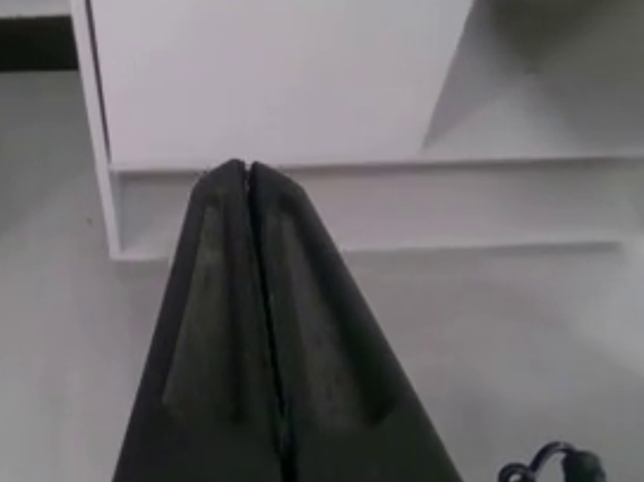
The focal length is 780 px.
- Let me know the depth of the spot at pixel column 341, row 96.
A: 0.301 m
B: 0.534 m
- B
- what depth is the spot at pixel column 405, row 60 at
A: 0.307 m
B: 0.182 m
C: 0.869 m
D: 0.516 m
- D
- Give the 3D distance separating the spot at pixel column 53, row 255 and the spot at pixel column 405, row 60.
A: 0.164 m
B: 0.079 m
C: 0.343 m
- C
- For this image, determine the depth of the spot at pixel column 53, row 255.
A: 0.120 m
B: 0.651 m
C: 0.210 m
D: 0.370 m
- B
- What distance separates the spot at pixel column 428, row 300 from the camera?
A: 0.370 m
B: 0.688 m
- B
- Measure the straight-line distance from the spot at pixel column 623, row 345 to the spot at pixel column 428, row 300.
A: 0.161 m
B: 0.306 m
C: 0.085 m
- A
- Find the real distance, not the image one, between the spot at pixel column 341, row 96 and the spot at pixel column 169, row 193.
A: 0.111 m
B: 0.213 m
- B
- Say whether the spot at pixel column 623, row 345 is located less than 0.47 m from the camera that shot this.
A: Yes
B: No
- B
